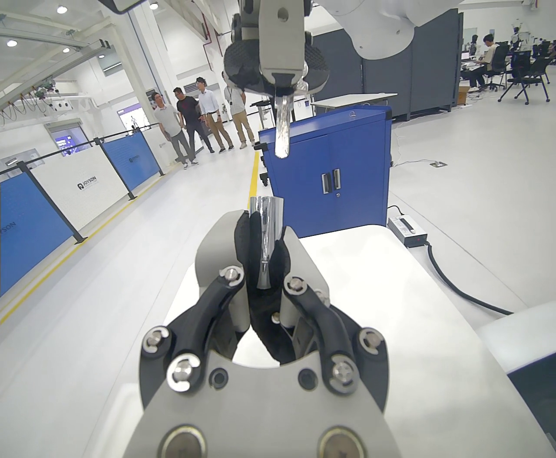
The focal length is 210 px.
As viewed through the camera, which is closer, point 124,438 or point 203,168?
point 124,438

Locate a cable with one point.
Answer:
[446, 280]

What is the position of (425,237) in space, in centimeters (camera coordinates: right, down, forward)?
(98.8, 3.4, 125.5)

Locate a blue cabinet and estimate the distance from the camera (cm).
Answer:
(330,165), 102.2 cm

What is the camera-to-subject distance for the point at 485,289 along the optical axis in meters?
0.943

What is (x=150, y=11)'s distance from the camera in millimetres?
3866

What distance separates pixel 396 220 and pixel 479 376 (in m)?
1.330

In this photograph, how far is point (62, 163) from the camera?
8.615 feet

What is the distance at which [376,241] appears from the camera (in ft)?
1.750

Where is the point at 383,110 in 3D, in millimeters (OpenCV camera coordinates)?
(547, -568, 937)

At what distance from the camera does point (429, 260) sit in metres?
1.168

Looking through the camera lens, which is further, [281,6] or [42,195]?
[42,195]

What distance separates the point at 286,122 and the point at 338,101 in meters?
2.720

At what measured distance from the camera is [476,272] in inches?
40.48

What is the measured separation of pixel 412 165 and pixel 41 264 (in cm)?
438.7

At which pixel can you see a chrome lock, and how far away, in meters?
(265, 243), 0.114 meters

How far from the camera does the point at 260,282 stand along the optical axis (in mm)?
112

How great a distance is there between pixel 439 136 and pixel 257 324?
3.678 meters

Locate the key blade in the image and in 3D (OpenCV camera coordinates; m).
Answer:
(282, 130), at (0.009, -0.056, 0.112)

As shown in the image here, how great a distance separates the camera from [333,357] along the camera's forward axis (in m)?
0.061

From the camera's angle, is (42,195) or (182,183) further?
(182,183)
